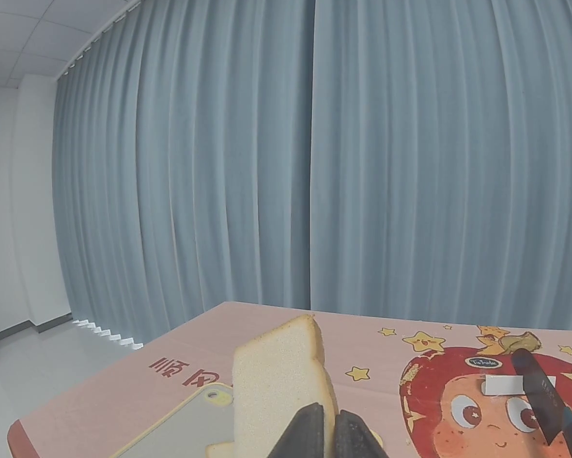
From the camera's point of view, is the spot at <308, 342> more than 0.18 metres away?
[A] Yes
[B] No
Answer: [B]
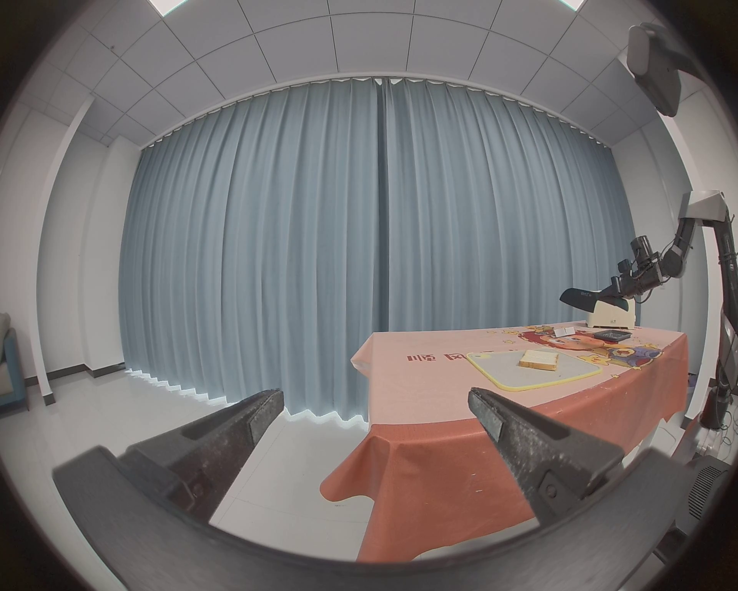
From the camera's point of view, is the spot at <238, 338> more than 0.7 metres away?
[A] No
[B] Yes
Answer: [B]
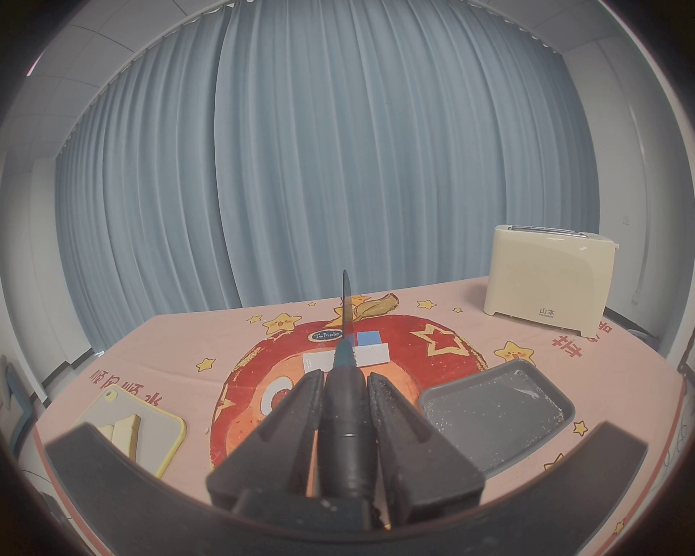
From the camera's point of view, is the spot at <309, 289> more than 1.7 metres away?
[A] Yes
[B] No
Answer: [B]
